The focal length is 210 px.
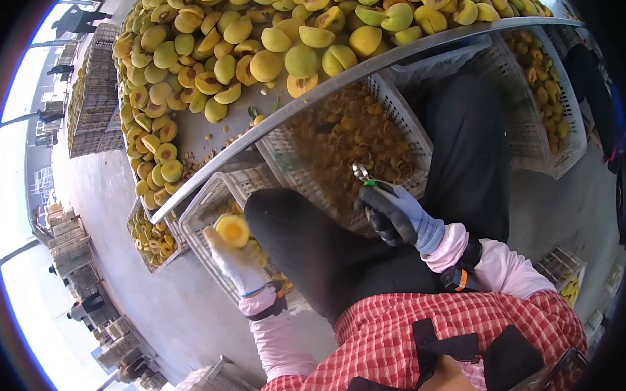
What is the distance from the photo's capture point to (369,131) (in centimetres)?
63.2

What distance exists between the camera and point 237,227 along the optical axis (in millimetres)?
348

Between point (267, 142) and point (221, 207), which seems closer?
point (267, 142)

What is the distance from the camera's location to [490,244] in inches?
9.35

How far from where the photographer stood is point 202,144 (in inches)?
16.83

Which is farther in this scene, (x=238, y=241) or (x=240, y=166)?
(x=240, y=166)

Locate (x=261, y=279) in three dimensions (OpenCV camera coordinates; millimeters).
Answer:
(-95, 153, 356)

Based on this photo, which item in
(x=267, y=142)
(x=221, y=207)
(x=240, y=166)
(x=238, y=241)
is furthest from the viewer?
(x=221, y=207)

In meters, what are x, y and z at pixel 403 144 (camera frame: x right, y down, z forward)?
(0.288, -0.164, 0.615)

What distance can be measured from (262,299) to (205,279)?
1.04 meters

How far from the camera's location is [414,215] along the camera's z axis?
26.6 centimetres

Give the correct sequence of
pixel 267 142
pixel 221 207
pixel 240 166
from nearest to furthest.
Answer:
1. pixel 267 142
2. pixel 240 166
3. pixel 221 207

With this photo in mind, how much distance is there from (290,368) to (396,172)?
612 millimetres

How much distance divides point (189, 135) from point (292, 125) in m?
0.40

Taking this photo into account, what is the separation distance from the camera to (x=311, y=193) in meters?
0.64

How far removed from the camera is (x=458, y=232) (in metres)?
0.25

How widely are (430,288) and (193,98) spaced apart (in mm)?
557

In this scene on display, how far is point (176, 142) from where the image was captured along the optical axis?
45.4 cm

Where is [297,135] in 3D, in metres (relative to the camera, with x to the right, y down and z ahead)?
(-0.054, -0.214, 0.730)

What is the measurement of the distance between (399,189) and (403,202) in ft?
0.11

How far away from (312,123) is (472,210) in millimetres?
571

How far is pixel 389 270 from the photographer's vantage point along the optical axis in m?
0.33
